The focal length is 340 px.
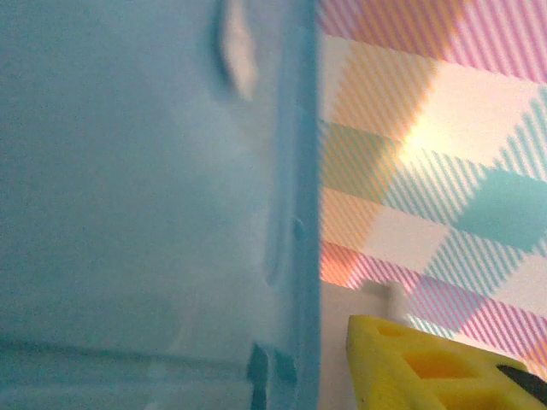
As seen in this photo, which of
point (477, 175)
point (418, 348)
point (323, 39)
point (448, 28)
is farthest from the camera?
point (477, 175)

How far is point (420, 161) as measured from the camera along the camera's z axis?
370mm

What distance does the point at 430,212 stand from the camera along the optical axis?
0.401m

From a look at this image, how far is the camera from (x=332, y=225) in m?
0.464

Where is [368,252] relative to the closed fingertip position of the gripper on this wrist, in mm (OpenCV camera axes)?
(139, 29, 376)

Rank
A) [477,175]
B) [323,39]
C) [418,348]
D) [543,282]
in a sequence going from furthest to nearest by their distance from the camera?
[543,282] → [477,175] → [323,39] → [418,348]

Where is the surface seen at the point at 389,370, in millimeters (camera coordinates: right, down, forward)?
(23, 31, 63)

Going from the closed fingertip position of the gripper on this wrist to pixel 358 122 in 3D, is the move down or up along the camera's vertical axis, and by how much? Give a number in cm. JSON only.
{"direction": "up", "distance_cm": 12.8}

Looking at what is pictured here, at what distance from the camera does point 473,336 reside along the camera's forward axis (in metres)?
0.486

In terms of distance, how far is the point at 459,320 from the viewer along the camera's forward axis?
480 mm

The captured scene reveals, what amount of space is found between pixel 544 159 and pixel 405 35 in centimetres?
18.3

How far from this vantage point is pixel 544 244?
37.3cm

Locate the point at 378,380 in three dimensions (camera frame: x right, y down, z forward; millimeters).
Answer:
(22, 36, 68)

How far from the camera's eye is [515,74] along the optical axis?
296 millimetres

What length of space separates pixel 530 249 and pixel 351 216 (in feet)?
0.671

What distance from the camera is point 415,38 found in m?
0.307

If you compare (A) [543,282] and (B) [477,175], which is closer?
(B) [477,175]

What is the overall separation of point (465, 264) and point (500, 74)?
0.233 m

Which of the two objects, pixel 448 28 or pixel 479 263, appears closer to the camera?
pixel 448 28

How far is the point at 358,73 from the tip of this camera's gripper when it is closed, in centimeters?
31.5

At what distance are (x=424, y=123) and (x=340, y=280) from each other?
27.1 cm

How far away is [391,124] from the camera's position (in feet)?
1.177

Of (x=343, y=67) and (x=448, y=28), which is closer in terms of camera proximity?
(x=448, y=28)

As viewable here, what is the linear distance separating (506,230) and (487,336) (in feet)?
0.628

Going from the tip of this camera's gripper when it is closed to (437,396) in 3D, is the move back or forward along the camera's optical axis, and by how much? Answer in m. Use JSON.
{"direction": "back", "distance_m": 0.037}

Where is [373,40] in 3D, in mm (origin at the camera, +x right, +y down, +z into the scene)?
(101, -159, 319)

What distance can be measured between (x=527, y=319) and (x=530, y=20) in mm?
367
